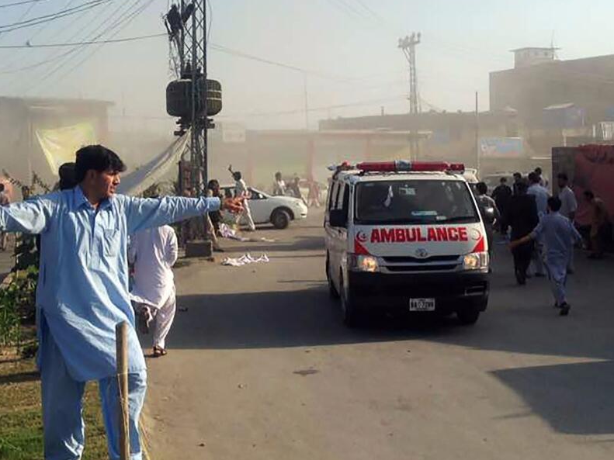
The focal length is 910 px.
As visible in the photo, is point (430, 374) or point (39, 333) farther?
point (430, 374)

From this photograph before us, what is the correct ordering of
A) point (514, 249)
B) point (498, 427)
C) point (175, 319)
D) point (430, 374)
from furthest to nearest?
1. point (514, 249)
2. point (175, 319)
3. point (430, 374)
4. point (498, 427)

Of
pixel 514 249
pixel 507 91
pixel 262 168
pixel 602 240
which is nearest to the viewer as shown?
pixel 514 249

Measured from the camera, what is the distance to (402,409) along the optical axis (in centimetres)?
757

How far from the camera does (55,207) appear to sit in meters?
5.12

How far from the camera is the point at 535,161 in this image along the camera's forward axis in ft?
170

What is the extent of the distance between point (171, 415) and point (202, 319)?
16.5 ft

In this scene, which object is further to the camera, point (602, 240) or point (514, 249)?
point (602, 240)

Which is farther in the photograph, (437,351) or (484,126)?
(484,126)

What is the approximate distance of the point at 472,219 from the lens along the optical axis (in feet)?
36.5

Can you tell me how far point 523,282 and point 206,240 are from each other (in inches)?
318

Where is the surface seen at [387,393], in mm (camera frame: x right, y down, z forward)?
(713, 1448, 8104)

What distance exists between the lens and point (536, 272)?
53.7 ft

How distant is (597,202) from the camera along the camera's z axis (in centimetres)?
1848

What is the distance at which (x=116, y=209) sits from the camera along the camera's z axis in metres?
5.32

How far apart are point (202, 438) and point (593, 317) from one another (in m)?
6.67

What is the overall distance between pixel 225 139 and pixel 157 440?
4955 cm

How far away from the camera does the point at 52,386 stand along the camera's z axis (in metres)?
5.19

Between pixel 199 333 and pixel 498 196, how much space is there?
36.0ft

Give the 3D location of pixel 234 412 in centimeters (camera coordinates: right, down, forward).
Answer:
(-61, 152, 762)

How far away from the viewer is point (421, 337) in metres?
10.8

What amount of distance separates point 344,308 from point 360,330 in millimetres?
394

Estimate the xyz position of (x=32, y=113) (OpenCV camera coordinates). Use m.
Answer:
(-16.30, -6.91, 53.92)
